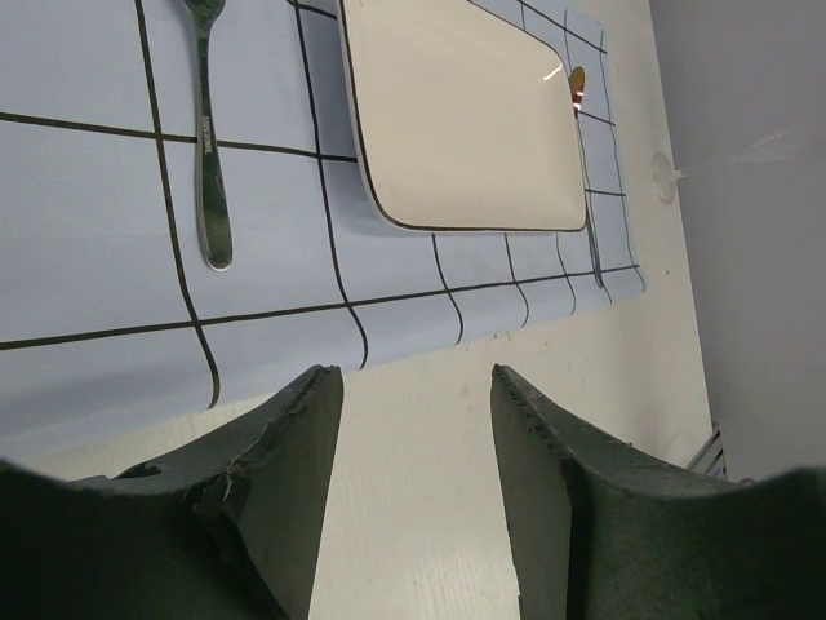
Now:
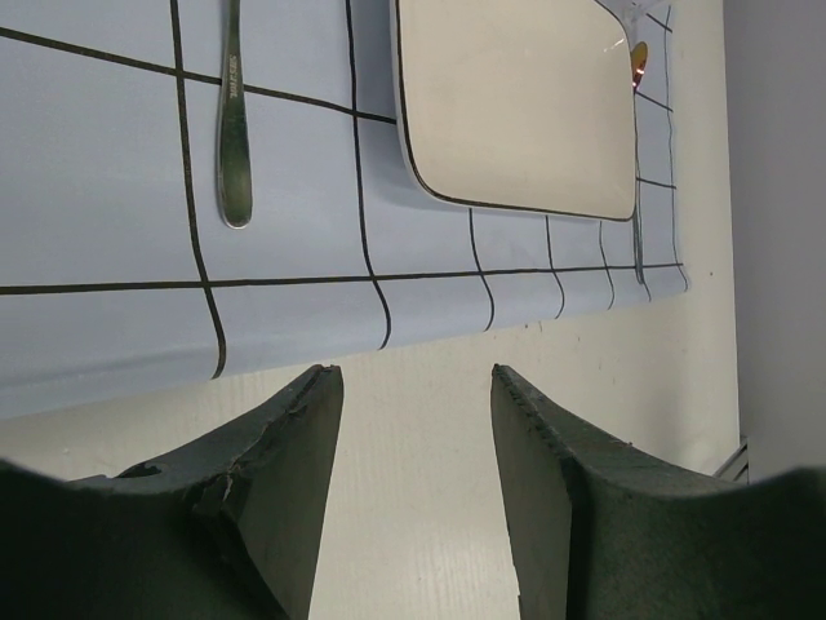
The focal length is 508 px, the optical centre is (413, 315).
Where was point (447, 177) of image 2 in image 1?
[408, 207]
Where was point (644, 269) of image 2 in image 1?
[602, 273]
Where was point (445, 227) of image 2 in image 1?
[411, 252]
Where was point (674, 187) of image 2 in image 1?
[623, 195]
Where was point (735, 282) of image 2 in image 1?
[691, 278]
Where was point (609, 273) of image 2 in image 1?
[569, 280]
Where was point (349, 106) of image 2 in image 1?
[313, 150]
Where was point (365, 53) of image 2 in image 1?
[324, 101]
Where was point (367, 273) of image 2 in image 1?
[342, 300]
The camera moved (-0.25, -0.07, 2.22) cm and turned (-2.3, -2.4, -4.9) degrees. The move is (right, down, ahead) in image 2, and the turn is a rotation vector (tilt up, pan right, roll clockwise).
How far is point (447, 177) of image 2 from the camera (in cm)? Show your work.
In image 1: (408, 207)
Lens distortion: small
Corrected for the turn = (408, 207) rotated by (2.3, 2.4, 4.9) degrees = (440, 186)
Shift in y = 186 - 177 = 9 px, too small to triangulate
Estimated depth ≈ 26.5 cm
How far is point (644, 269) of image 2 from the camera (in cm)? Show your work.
In image 1: (602, 273)
Lens distortion: small
Corrected for the turn = (602, 273) rotated by (2.3, 2.4, 4.9) degrees = (631, 269)
Shift in x = 631 - 644 = -13 px
Pixels from centre = 631 - 413 = 218 px
Depth = (focal length * move right - pixels from centre * move ahead) / shift = (508 * (-0.25) - 218 * 2.22) / (-13) = (-127 - 483.96) / (-13) = -610.96 / (-13) = 47.0 cm
